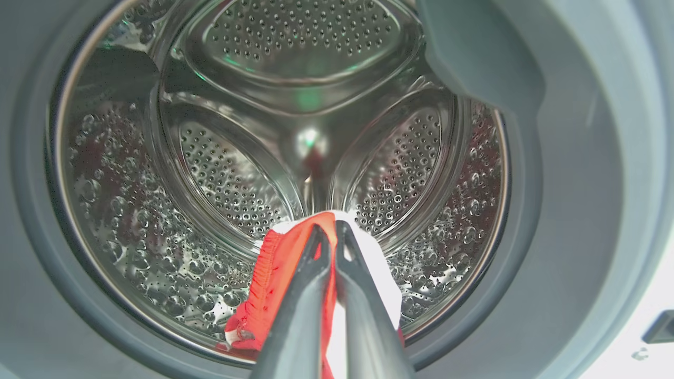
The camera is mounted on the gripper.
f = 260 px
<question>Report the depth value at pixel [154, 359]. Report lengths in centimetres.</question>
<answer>19.5</answer>
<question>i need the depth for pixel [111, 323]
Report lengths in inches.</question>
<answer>7.7</answer>
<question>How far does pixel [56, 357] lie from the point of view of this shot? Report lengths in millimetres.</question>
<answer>146</answer>
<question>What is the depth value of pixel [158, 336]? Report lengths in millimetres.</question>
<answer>214</answer>
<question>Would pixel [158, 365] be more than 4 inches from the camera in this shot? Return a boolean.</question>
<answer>true</answer>
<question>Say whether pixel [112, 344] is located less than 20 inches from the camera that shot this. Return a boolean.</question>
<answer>true</answer>
